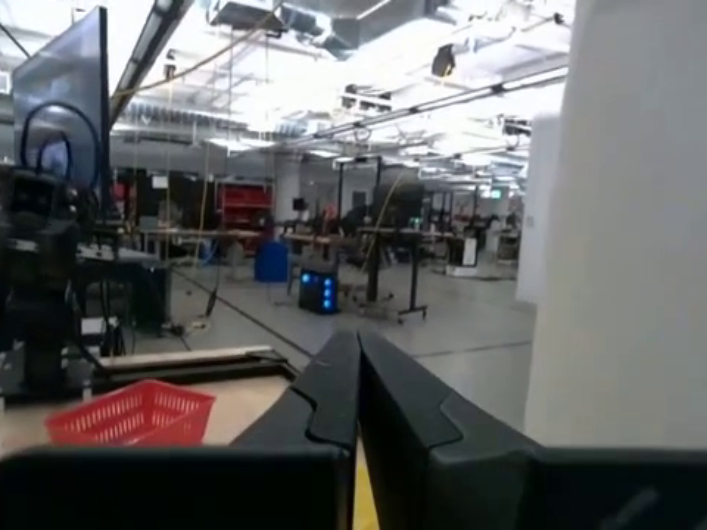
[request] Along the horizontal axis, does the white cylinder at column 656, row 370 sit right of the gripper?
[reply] Yep
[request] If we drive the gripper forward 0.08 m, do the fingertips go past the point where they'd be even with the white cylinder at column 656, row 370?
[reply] Yep
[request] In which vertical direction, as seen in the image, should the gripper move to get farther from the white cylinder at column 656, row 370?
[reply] Up
